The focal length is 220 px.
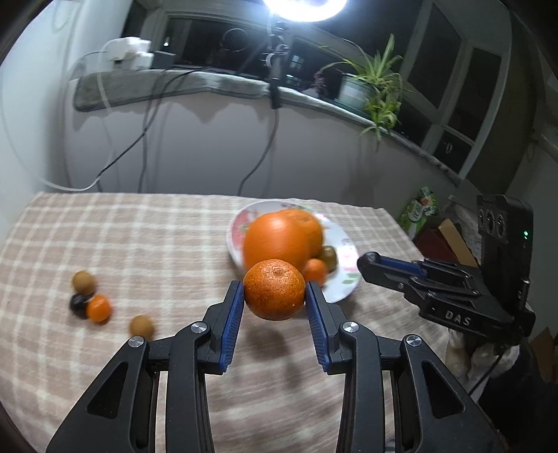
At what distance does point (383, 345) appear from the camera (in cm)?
6.8

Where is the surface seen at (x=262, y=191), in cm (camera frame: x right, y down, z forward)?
(-3.4, -10.8, 56.6)

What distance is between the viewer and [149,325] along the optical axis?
153 millimetres

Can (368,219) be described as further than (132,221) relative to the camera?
Yes

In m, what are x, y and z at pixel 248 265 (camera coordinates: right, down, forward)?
(-0.024, 0.030, 0.192)

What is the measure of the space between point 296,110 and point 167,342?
49.1cm

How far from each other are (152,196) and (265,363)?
0.948 feet

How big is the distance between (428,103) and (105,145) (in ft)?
6.809

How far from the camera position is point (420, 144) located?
1.528 m

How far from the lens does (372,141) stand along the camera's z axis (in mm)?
542

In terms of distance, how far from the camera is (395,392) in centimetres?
5.5

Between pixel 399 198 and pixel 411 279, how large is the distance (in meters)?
0.756

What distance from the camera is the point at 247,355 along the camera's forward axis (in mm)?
175

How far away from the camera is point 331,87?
102.3cm

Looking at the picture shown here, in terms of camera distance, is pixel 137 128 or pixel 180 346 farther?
pixel 137 128

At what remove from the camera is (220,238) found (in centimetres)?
28.3

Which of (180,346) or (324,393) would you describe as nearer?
(180,346)
